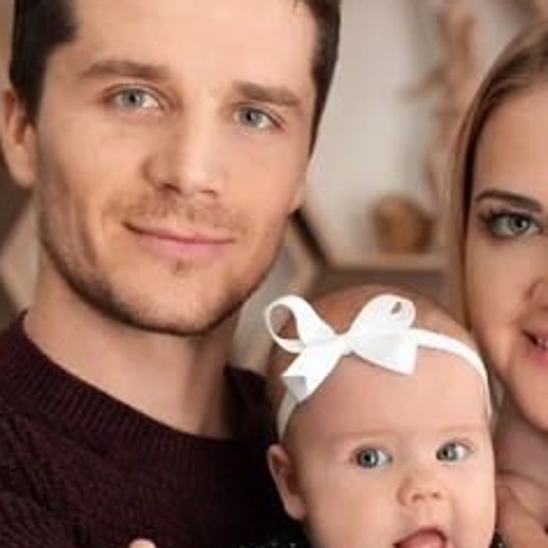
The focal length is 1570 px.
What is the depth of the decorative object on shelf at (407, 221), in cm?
298.6
